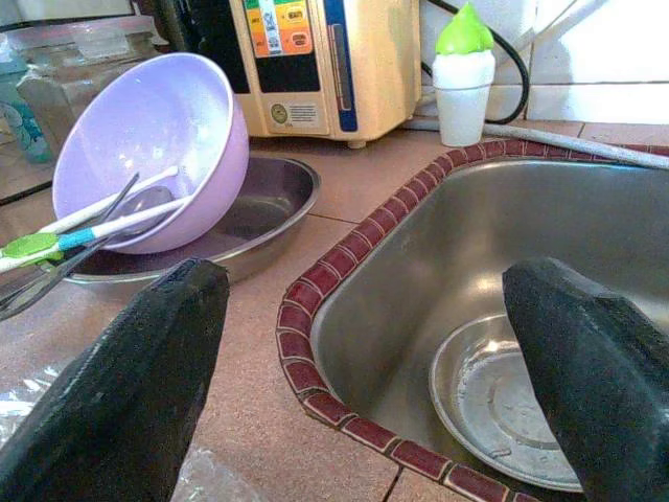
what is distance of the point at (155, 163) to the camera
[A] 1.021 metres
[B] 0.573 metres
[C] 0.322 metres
[C] 0.322 metres
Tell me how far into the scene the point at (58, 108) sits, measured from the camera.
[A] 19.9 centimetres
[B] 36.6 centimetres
[B] 36.6 centimetres
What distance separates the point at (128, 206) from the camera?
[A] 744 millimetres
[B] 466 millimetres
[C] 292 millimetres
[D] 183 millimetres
[C] 292 millimetres
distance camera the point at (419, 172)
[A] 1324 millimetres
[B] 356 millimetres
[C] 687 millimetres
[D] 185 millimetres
[B] 356 millimetres
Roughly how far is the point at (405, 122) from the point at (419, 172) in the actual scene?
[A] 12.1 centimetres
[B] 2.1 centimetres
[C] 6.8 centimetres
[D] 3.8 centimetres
[A] 12.1 centimetres
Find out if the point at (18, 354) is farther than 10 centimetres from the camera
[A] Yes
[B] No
[A] Yes
